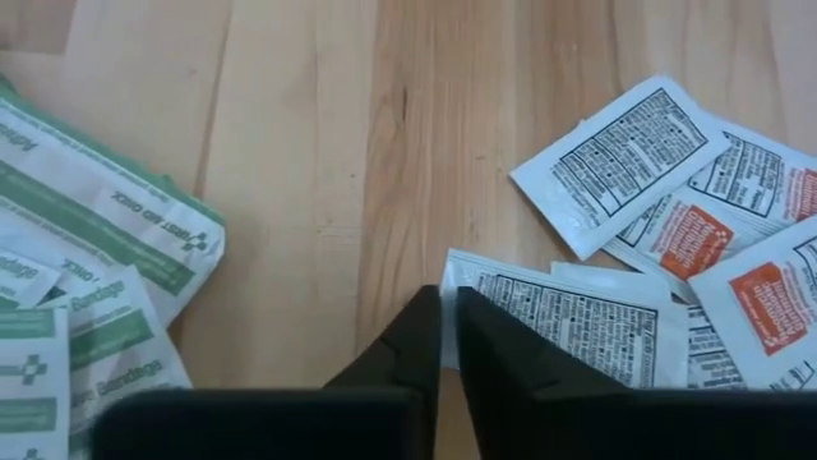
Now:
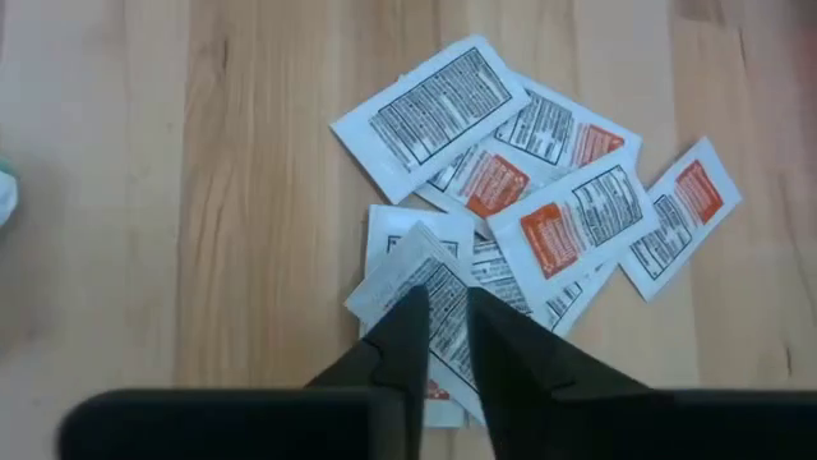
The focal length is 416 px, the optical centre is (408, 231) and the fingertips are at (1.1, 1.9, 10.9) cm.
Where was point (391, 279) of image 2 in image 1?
[579, 344]
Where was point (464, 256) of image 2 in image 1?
[662, 322]
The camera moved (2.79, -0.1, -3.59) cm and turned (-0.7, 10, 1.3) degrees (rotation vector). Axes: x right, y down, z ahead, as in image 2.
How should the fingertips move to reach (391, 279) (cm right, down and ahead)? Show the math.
Same point in image 1: (579, 344)
Lens distortion: small
Corrected for the turn = (579, 344) rotated by (0.7, -10, -1.3) degrees = (501, 330)
Parallax in x = 501 - 391 = 110 px
Pixels from centre = 501 - 408 = 93 px
Depth = (focal length * move right - pixels from centre * move ahead) / parallax = (416 * 2.79 - 93 * (-3.59)) / 110 = (1160.64 - (-333.87)) / 110 = 1494.51 / 110 = 13.6 cm
Right of the camera = (x - centre x) * depth / focal length = (391 - 408) * 13.6 / 416 = -0.6 cm
Down from the camera = (y - centre y) * depth / focal length = (279 - 231) * 13.6 / 416 = 1.6 cm
Offset = (right, down, depth) - fingertips = (-0.6, 1.6, 13.6) - (1.1, 1.9, 10.9) = (-1.7, -0.3, 2.7) cm
Between the fingers? no
